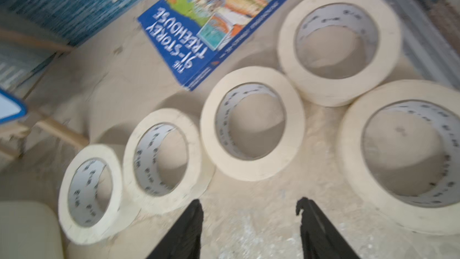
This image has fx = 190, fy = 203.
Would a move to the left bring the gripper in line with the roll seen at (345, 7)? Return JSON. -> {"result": false}
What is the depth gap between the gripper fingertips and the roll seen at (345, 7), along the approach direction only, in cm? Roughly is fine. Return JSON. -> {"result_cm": 16}
